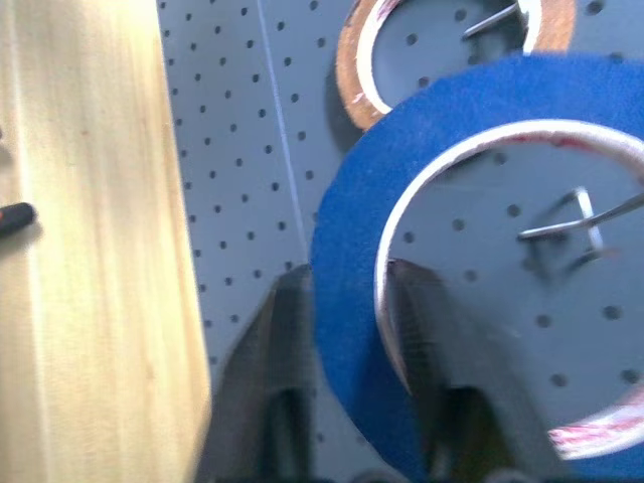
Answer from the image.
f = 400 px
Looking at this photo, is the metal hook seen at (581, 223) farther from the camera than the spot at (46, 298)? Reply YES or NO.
NO.
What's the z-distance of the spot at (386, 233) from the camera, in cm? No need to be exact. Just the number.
10
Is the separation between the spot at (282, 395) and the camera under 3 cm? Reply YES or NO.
NO.
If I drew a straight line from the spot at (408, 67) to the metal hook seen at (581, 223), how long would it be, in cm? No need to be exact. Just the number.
10
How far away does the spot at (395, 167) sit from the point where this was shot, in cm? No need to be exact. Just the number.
10
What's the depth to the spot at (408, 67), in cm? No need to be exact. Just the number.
19
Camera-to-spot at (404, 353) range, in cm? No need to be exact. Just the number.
9
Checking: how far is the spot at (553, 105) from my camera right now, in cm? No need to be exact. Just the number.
9
